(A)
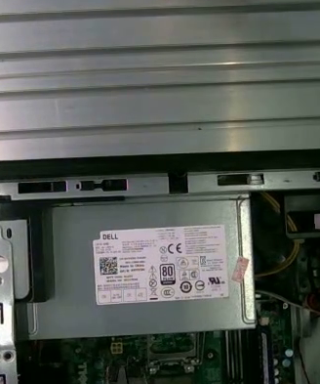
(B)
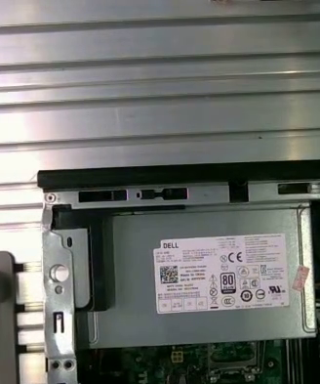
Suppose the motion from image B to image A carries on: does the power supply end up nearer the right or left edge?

left

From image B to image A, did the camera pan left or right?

right

